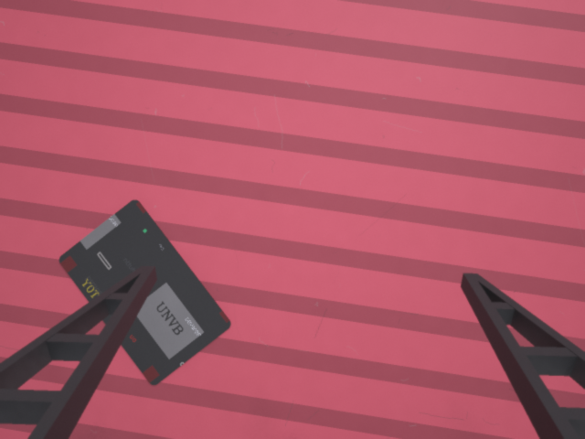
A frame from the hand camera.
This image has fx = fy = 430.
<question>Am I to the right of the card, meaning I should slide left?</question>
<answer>Yep.</answer>
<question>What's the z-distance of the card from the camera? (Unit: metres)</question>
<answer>Estimated at 0.231 m.</answer>
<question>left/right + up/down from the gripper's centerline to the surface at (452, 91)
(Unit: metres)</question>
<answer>Slide 0.076 m right and 0.035 m up.</answer>
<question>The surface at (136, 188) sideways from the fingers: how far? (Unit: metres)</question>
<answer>For the surface at (136, 188): 0.093 m left.</answer>
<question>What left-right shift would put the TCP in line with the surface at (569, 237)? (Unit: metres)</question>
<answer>Estimate: 0.137 m right.</answer>
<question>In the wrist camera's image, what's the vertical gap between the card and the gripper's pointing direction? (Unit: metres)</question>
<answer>Go 0.067 m down.</answer>
